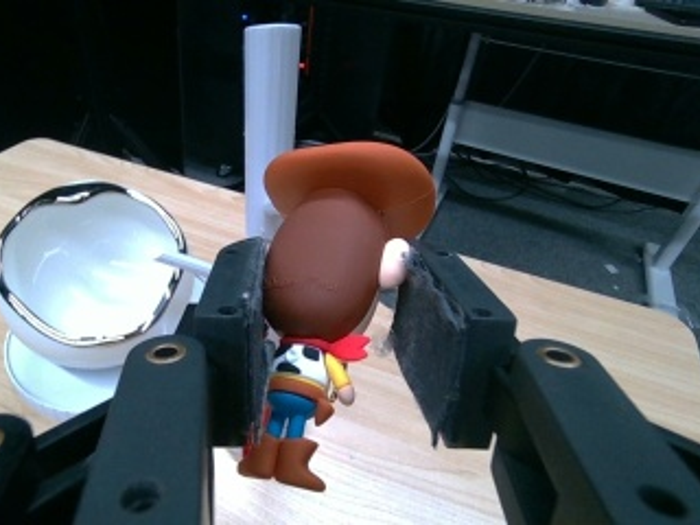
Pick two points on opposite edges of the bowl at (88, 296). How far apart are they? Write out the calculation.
Actual size ~ 12.7 cm
Edges: (9, 324), (174, 221)
Size in pixels = sqrt((174 - 9)**2 + (324 - 221)**2) = 195 px
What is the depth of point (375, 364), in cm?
37.8
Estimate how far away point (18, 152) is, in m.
0.627
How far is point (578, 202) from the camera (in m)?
1.794
